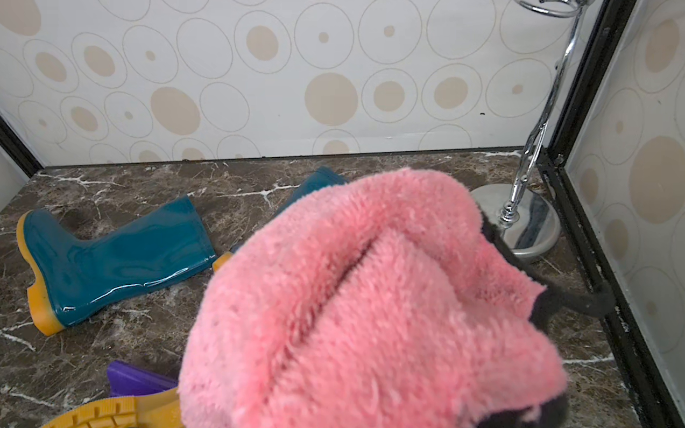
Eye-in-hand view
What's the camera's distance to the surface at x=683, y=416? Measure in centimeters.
44.3 centimeters

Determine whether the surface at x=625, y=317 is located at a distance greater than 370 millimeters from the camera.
Yes

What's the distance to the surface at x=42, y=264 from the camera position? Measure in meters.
0.534 meters

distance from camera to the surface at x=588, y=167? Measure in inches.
26.1 inches

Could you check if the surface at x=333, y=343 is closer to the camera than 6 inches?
Yes

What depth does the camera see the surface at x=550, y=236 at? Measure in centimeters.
54.6 centimeters

